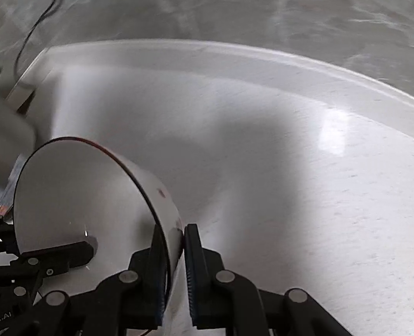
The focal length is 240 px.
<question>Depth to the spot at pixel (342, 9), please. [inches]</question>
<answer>6.2 inches.</answer>
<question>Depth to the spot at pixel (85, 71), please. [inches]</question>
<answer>16.0 inches.</answer>
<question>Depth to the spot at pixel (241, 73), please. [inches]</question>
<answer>11.4 inches.</answer>
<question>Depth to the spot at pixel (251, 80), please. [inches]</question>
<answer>11.6 inches.</answer>
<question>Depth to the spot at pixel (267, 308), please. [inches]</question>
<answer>2.7 inches.</answer>
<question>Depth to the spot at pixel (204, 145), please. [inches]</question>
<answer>11.6 inches.</answer>
